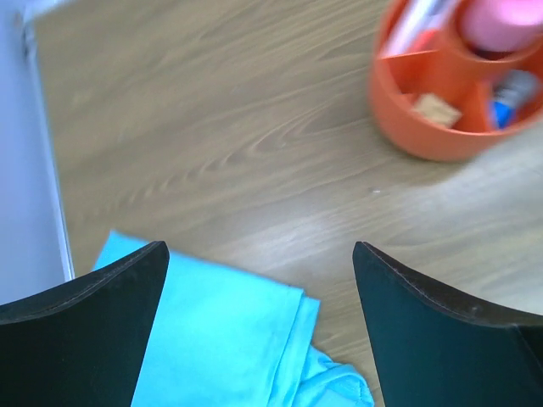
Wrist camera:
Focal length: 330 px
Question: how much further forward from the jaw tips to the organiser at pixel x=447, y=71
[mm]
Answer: 164 mm

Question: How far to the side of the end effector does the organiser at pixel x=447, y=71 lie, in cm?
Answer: right: 14.2 cm

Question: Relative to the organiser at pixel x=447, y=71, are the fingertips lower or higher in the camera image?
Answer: lower

